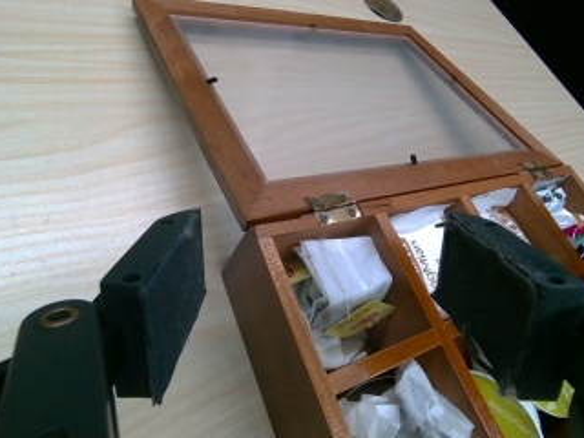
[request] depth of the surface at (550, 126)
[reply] 43.3 centimetres
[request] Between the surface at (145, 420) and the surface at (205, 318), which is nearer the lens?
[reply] The surface at (145, 420)
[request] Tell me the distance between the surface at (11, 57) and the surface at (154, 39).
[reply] 7.6 centimetres
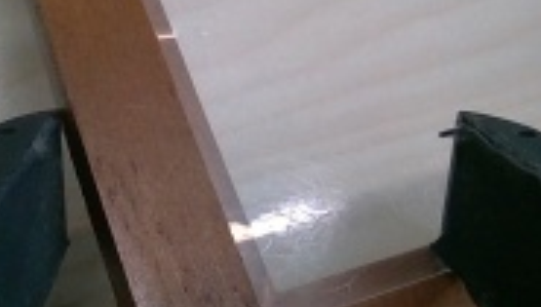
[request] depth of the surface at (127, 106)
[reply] 9.5 centimetres
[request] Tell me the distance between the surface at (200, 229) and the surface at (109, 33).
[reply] 3.5 centimetres
